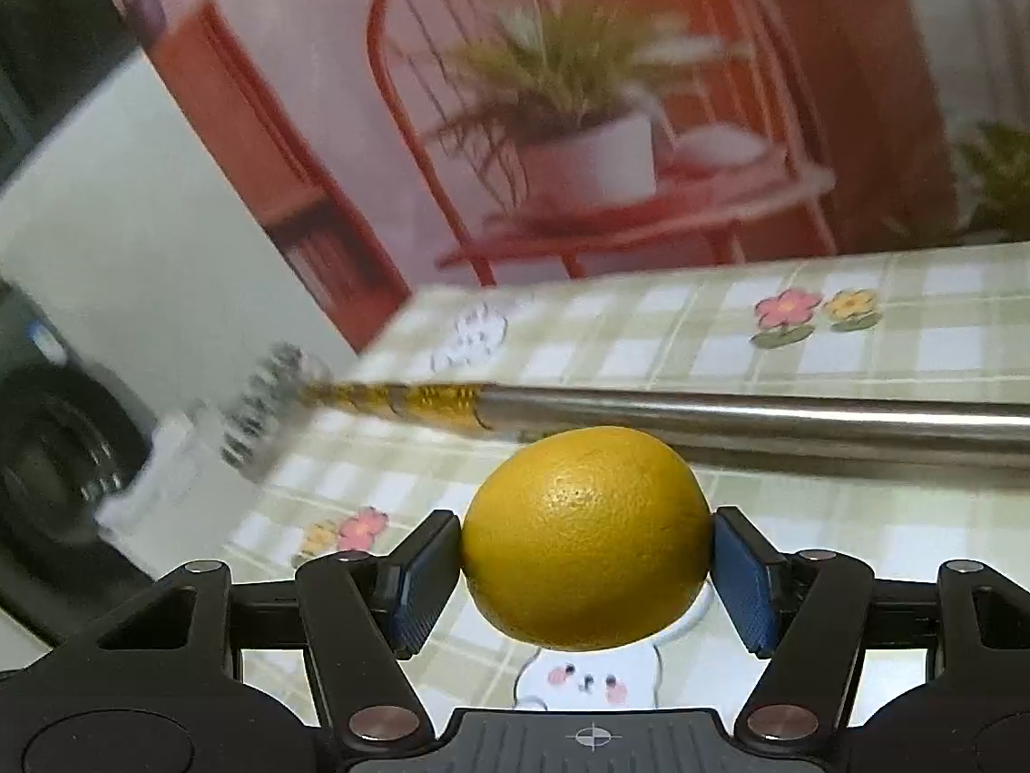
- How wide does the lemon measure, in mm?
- about 46 millimeters
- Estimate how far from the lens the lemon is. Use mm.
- about 113 millimeters
